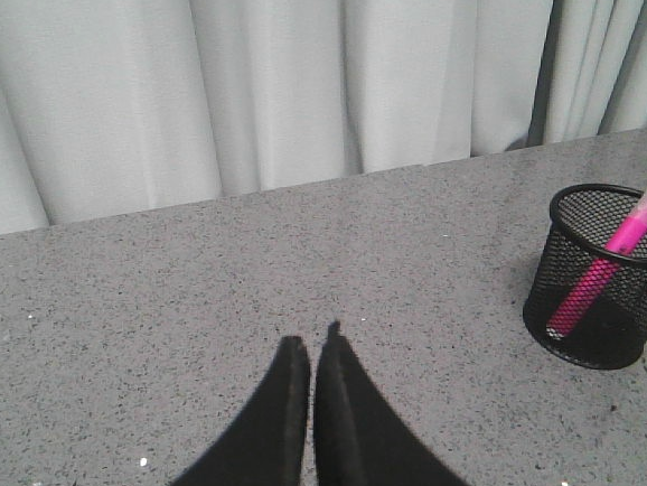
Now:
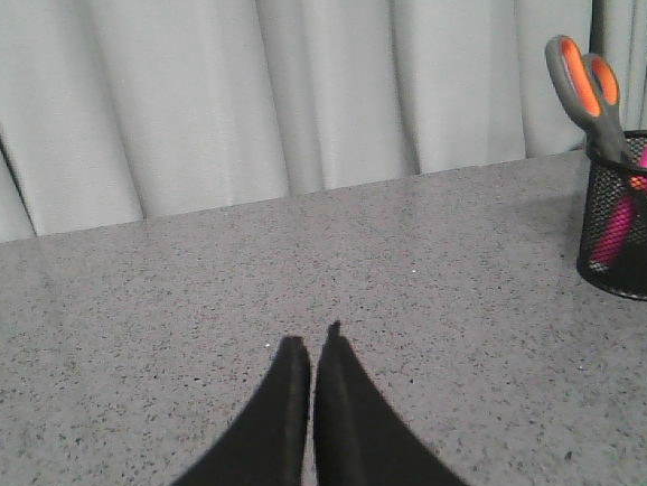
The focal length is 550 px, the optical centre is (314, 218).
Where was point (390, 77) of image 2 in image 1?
[338, 70]
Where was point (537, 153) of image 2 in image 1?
[481, 150]
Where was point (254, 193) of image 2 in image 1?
[181, 195]
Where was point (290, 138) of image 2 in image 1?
[223, 132]
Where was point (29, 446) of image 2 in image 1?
out of view
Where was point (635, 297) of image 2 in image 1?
[586, 365]
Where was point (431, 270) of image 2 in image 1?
[381, 318]
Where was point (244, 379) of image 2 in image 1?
hidden
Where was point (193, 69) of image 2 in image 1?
[106, 57]
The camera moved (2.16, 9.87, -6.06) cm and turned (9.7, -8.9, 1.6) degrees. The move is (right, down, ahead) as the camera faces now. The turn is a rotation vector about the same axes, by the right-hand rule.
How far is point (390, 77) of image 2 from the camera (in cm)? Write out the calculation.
Same point in image 1: (338, 70)
Lens distortion: small
Corrected for the turn = (338, 70) rotated by (-9.7, 8.9, -1.6) degrees = (420, 163)
Shift in y = 163 - 77 = 86 px
Pixels from centre = 163 - 218 = -55 px
Depth = (focal length * move down - pixels from centre * move ahead) / shift = (550 * 9.87 - (-55) * (-6.06)) / 86 = (5428.5 - 333.3) / 86 = 5095.2 / 86 = 59.2 cm
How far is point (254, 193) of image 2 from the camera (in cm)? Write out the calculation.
Same point in image 1: (181, 195)
Lens distortion: small
Corrected for the turn = (181, 195) rotated by (-9.7, 8.9, -1.6) degrees = (269, 291)
Shift in y = 291 - 193 = 98 px
Pixels from centre = 291 - 218 = 73 px
Depth = (focal length * move down - pixels from centre * move ahead) / shift = (550 * 9.87 - 73 * (-6.06)) / 98 = (5428.5 - (-442.38)) / 98 = 5870.88 / 98 = 59.9 cm
